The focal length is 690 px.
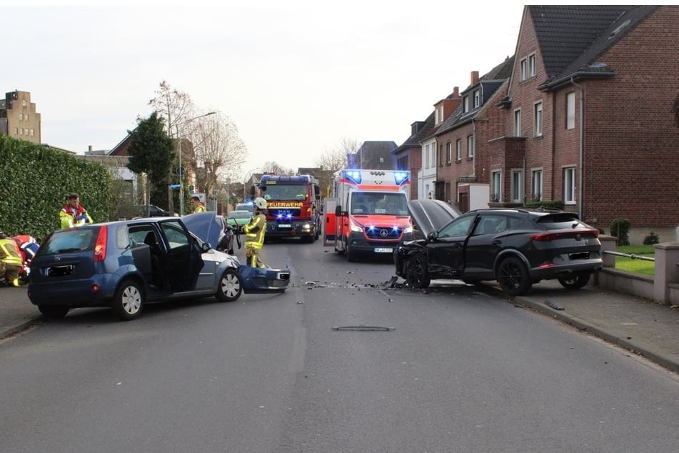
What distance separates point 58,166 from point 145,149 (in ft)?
80.0

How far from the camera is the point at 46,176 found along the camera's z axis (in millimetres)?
18859

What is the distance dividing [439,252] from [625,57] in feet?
55.6

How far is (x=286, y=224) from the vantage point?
101 feet

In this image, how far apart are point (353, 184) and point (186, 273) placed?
11033mm

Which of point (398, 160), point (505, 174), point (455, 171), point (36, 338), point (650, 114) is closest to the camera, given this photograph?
point (36, 338)

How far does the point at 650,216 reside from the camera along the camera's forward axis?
87.4 ft

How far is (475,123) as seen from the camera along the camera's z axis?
3962cm

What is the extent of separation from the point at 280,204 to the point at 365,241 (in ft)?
36.0

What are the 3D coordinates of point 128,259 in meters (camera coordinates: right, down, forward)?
(-3.20, 0.50, 10.48)

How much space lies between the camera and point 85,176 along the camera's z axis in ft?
74.1

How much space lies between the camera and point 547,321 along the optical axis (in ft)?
33.9

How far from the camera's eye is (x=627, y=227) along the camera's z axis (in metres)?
25.2

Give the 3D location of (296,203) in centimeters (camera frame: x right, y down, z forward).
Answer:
(-191, -104, 3092)

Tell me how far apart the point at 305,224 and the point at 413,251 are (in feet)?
54.8

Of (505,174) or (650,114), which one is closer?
(650,114)

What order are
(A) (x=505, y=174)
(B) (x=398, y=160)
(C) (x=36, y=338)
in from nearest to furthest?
1. (C) (x=36, y=338)
2. (A) (x=505, y=174)
3. (B) (x=398, y=160)

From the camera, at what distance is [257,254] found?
47.9 feet

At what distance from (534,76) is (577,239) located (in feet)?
67.3

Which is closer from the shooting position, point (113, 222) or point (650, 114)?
point (113, 222)

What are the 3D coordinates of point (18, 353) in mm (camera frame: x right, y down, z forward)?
(-3882, 1531, 8359)

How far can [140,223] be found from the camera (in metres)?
11.0

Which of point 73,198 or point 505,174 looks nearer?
point 73,198
